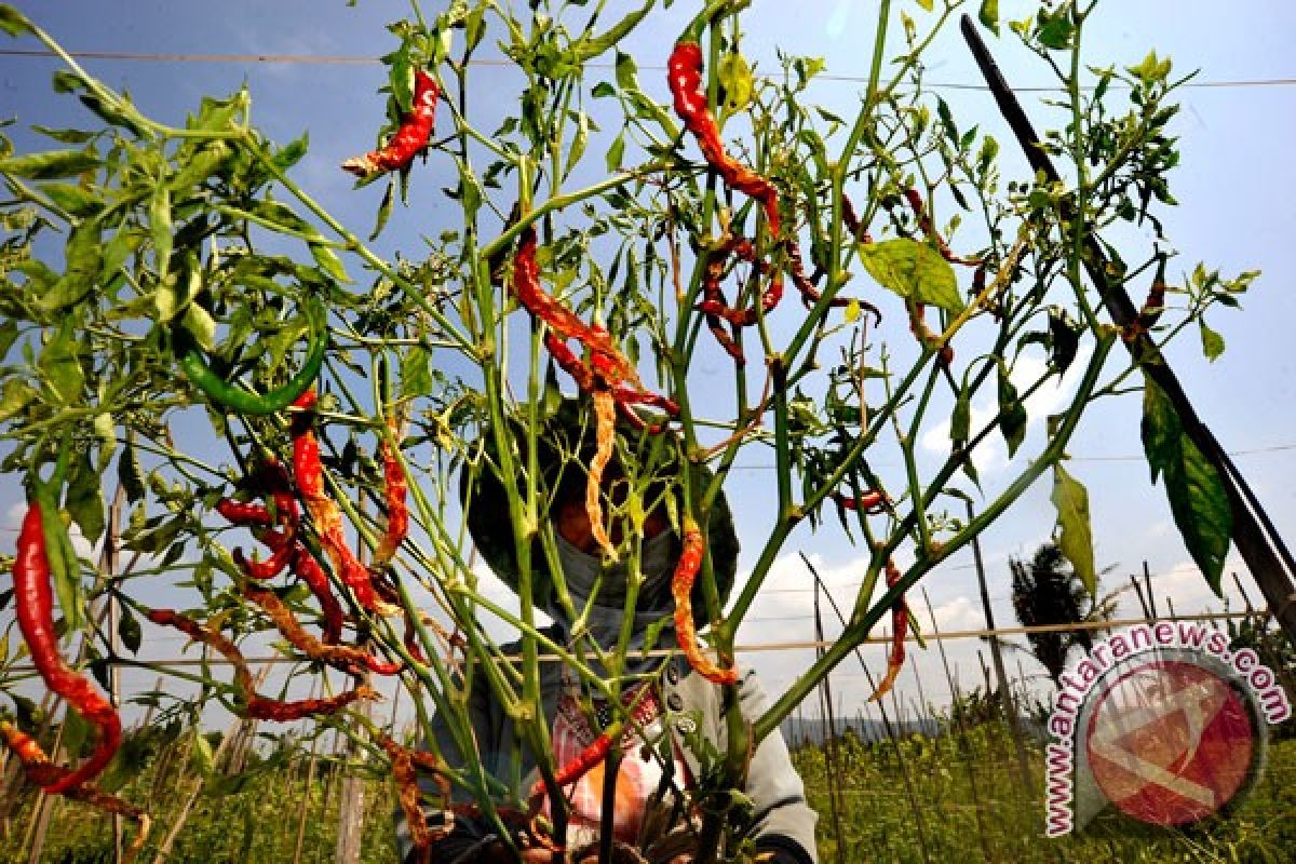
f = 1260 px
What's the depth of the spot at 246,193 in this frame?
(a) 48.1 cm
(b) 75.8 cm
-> a
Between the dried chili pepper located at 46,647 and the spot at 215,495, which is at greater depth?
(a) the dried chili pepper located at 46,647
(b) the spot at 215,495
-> b
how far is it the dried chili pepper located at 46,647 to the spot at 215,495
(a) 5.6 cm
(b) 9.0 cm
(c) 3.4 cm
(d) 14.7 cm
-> d
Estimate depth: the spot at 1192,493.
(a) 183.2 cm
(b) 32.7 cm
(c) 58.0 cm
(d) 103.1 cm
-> c
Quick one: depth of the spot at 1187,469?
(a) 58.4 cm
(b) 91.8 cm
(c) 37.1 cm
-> a
